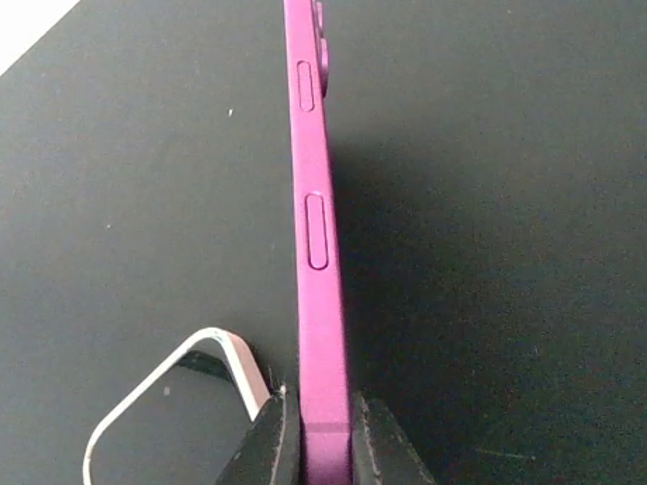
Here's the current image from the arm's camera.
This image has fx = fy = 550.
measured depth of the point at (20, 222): 33.1cm
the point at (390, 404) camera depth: 14.7cm
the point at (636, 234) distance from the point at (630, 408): 3.9cm
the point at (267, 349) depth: 17.9cm
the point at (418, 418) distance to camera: 14.0cm
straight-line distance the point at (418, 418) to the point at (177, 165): 16.4cm
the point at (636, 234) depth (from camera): 12.6cm
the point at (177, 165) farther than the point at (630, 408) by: 13.6cm
